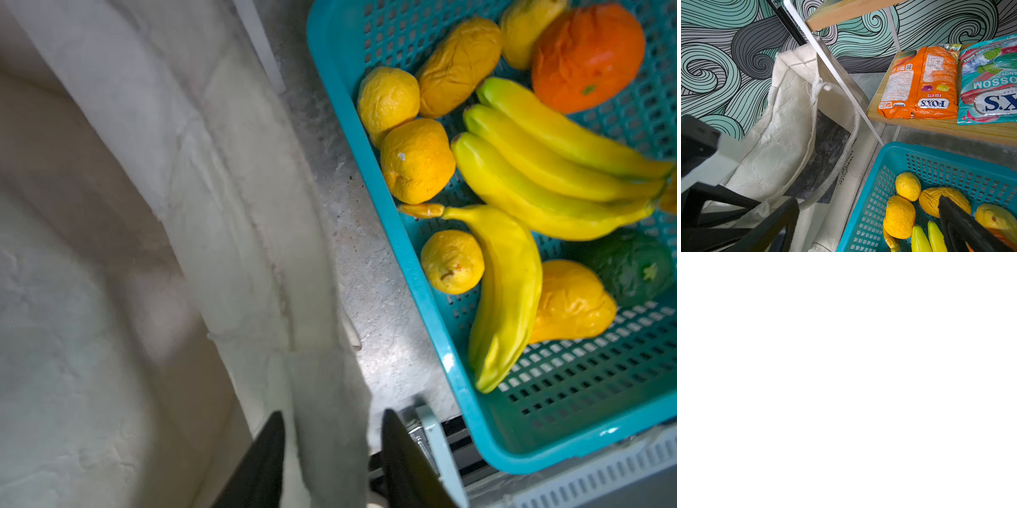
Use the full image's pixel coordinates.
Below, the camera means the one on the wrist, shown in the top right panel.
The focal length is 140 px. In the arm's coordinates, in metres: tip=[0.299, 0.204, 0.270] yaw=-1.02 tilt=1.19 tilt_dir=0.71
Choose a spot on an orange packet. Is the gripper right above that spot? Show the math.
Orange packet: at (922, 84)
Spot straight below the gripper: (912, 232)
Offset right in the picture ≈ 0.075 m
Offset up in the picture ≈ 0.182 m
Picture right, in the arm's axes = (cos(yaw), sin(yaw)) = (cos(-1.02), sin(-1.02)) = (0.523, -0.852)
Picture up, in the arm's axes = (-sin(yaw), cos(yaw)) = (0.852, 0.523)
Move = offset right × picture right + offset up × picture up = 0.075 × (0.523, -0.852) + 0.182 × (0.852, 0.523) = (0.194, 0.031) m
Goal = tip + move = (0.299, 0.204) + (0.194, 0.031) = (0.493, 0.235) m
Distance to move = √(0.194² + 0.031²) = 0.196 m
Lined up (within 0.02 m)? 0.196 ≥ 0.02, so no
